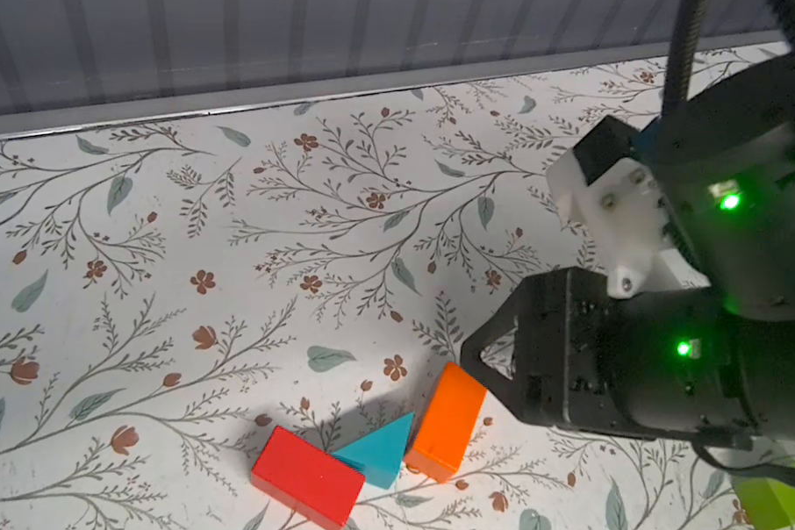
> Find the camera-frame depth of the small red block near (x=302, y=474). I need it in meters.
0.325 meters
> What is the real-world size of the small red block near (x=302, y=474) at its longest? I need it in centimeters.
5.7 centimeters
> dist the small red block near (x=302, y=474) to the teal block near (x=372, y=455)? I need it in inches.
1.6 inches
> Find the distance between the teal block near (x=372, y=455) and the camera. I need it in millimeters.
334 millimeters
